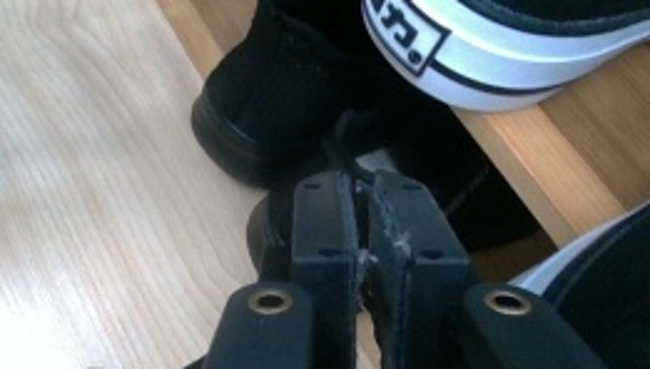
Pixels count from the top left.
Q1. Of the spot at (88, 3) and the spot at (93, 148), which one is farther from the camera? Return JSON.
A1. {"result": "spot at (88, 3)"}

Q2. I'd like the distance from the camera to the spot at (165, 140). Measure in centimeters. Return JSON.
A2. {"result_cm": 34.8}

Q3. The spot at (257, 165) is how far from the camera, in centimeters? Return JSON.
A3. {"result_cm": 31.2}

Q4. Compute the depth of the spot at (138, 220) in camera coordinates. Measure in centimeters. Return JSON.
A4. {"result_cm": 31.8}

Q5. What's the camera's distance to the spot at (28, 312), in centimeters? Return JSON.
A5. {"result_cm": 28.0}

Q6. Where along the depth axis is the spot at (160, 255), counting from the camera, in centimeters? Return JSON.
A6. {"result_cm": 31.1}

